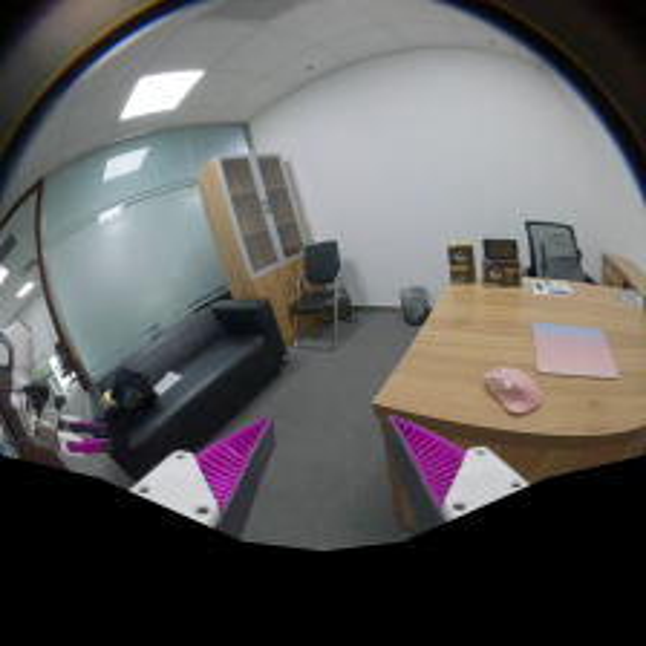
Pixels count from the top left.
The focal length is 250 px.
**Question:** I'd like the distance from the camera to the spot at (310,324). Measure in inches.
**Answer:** ~100.3 inches

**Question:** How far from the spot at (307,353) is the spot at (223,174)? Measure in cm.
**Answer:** ~169.3 centimetres

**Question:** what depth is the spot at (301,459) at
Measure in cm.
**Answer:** ~113.5 centimetres

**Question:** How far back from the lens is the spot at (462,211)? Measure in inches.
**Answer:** ~64.7 inches

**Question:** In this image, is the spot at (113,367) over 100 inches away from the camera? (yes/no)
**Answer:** no

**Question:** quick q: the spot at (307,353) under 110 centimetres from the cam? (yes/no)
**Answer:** no

